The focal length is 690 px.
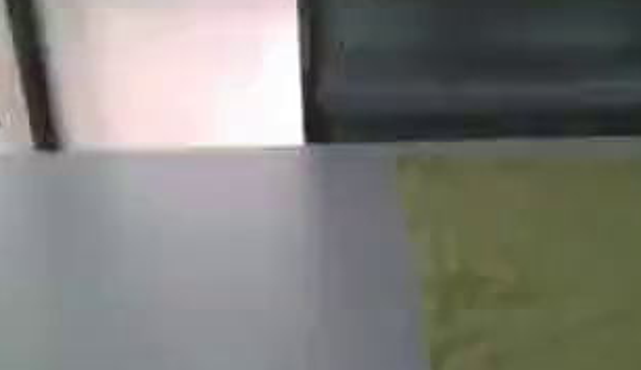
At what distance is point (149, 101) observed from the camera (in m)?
1.844

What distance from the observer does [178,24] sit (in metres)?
1.776

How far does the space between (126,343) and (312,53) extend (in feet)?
2.611

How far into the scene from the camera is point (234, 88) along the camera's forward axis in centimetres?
181.2

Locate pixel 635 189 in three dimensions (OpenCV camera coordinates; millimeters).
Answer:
(253, 3, 529)

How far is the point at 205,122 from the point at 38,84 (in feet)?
1.368

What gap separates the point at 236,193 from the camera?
561mm

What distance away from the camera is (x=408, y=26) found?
154.4cm

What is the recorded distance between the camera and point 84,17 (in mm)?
1789

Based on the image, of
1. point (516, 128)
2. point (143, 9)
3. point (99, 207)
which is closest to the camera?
point (99, 207)

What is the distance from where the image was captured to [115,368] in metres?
0.331

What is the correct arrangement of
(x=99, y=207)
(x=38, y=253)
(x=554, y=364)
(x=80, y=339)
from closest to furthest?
(x=554, y=364)
(x=80, y=339)
(x=38, y=253)
(x=99, y=207)

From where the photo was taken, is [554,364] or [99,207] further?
[99,207]

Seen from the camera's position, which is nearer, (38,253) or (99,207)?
(38,253)

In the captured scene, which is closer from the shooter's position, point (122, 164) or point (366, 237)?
point (366, 237)

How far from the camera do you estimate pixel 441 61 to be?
4.601ft

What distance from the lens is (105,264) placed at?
44.3cm

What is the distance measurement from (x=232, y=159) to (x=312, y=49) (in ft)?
1.597

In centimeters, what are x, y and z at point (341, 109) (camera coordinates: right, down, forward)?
(4.0, -12.8, 121.5)

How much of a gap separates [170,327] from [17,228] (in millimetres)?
197

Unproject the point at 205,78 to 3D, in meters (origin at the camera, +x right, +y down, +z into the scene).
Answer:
(-0.283, -0.265, 1.810)

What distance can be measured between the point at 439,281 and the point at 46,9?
1.641 m

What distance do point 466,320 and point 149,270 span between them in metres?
0.196
